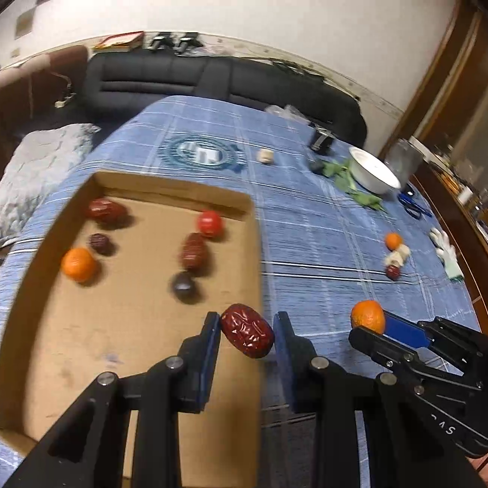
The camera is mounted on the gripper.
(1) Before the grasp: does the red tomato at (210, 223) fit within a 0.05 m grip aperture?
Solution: yes
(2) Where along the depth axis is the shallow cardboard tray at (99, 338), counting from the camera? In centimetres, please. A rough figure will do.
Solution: approximately 15 cm
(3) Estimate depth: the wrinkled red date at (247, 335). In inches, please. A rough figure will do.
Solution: approximately 4 in
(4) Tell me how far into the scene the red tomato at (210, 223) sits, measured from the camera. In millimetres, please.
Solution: approximately 233 mm
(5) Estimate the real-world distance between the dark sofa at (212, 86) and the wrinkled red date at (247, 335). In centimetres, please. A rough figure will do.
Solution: approximately 130 cm
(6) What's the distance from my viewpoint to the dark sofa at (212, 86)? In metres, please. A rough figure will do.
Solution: approximately 0.97 m
